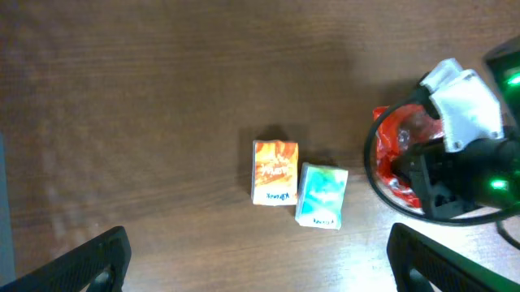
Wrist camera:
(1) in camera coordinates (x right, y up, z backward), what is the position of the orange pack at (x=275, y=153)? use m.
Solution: [0.016, -0.008, -0.307]
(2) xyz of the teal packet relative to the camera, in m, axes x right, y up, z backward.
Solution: [0.074, -0.038, -0.313]
